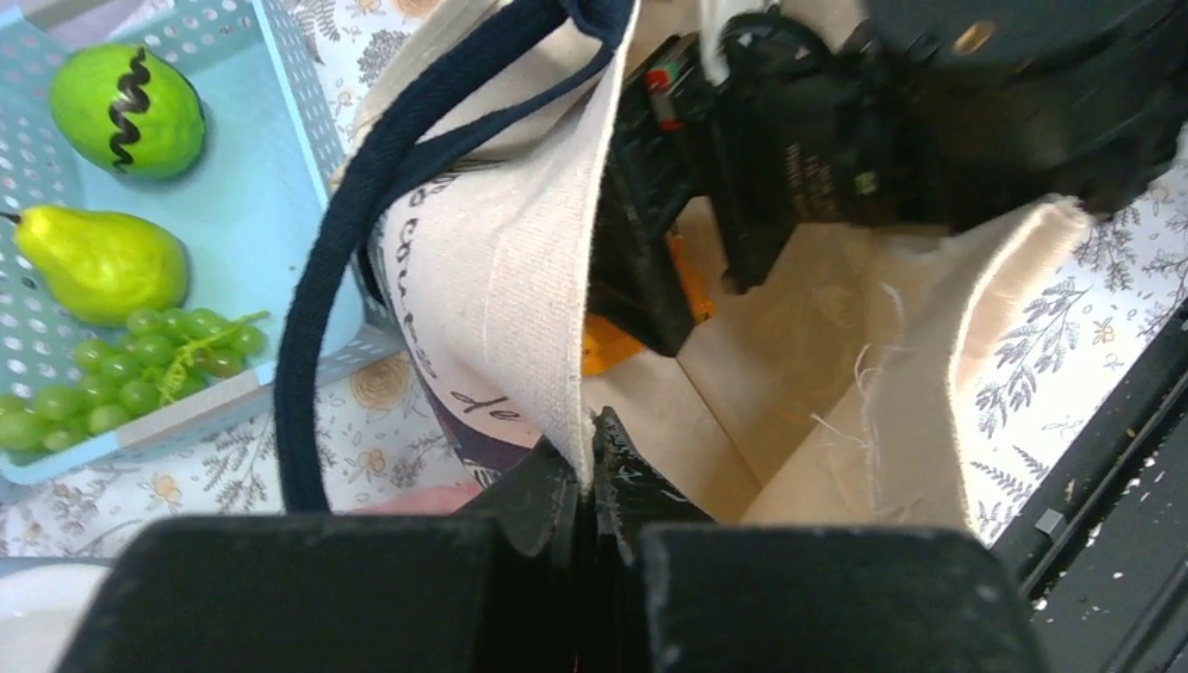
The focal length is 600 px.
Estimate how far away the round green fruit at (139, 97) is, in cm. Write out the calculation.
True span ≈ 7.9 cm
Endpoints: (92, 161), (166, 63)
Apparent span = sqrt((166 - 92)^2 + (161 - 63)^2) = 123 px
Depth = focal length * true span / apparent span = 600 * 7.9 / 123 = 38.5 cm
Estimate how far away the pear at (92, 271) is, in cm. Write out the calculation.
True span ≈ 6.8 cm
Endpoints: (87, 322), (98, 211)
Apparent span = sqrt((98 - 87)^2 + (322 - 211)^2) = 112 px
Depth = focal length * true span / apparent span = 600 * 6.8 / 112 = 36.4 cm
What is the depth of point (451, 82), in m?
0.147
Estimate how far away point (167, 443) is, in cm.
39.0
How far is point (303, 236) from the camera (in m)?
0.410
